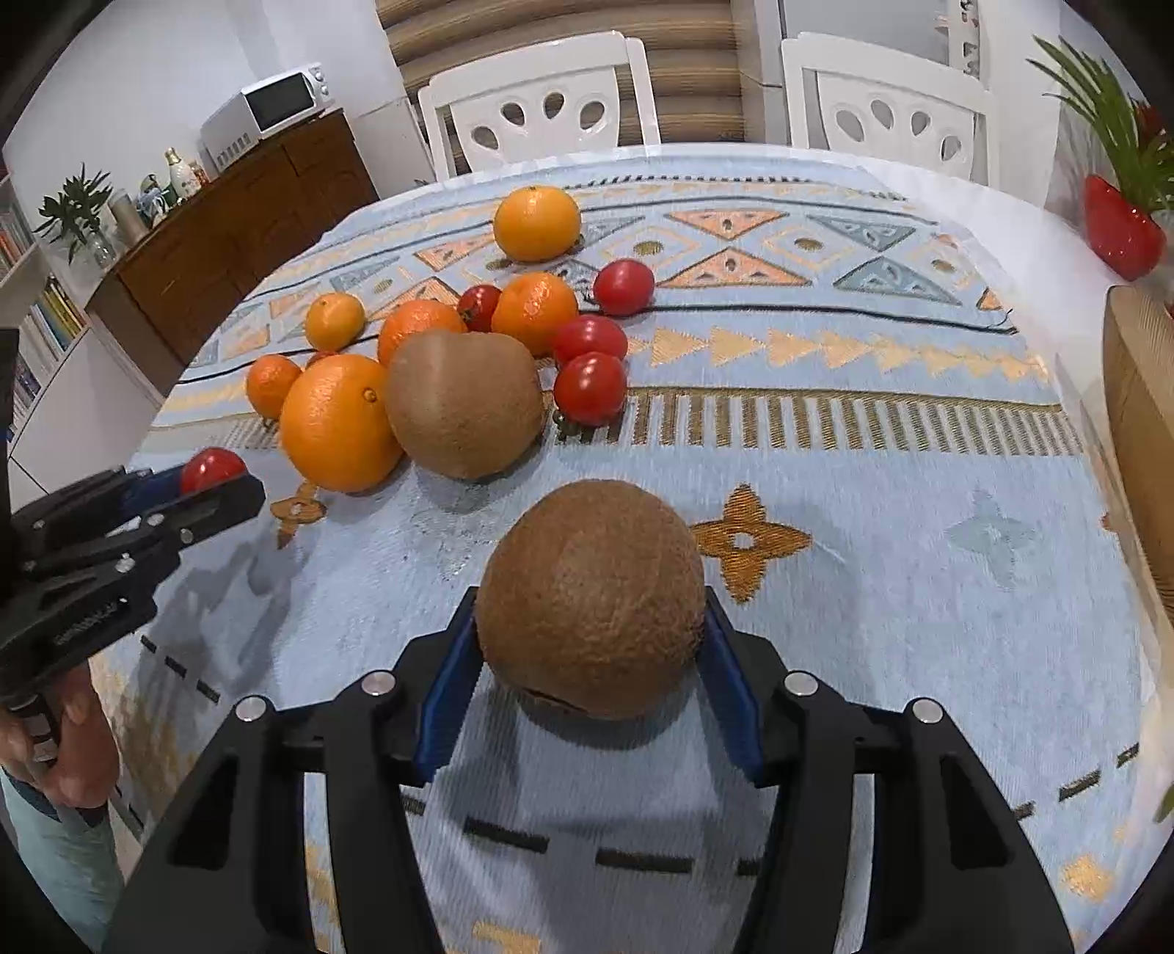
Along the image's vertical axis, the large orange at (x=340, y=442) is displaced from the kiwi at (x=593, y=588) in this direction: up.
Distance to the camera of the kiwi, compared with the large orange at (x=340, y=442): closer.
In this photo, the way the large orange at (x=340, y=442) must go, left or right, to reach the kiwi is right.
